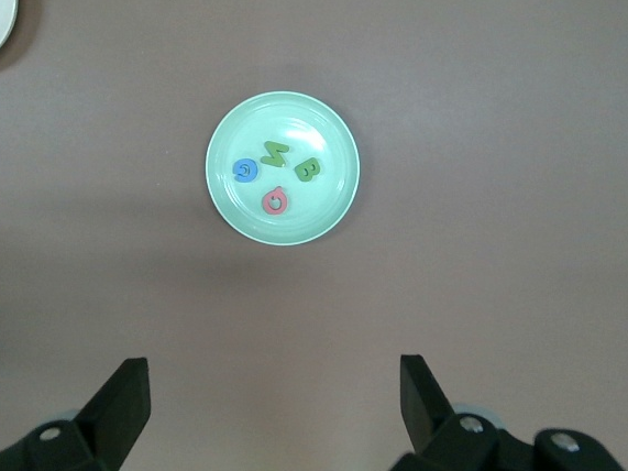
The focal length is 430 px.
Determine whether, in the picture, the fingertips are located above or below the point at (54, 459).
above

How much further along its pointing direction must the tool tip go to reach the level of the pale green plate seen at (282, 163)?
about 0.416 meters

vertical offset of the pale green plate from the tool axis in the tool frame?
up 0.072 meters

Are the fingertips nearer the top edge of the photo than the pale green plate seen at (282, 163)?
no

